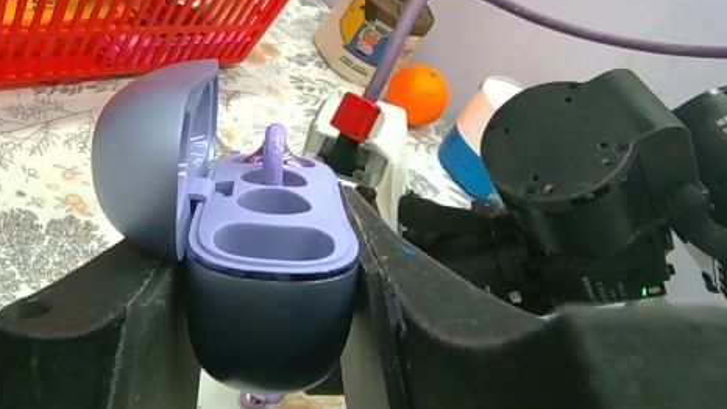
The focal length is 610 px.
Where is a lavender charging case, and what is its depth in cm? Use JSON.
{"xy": [256, 228], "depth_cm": 9.9}
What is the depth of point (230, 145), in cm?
58.6
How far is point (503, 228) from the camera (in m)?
0.299
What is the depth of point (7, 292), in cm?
37.6
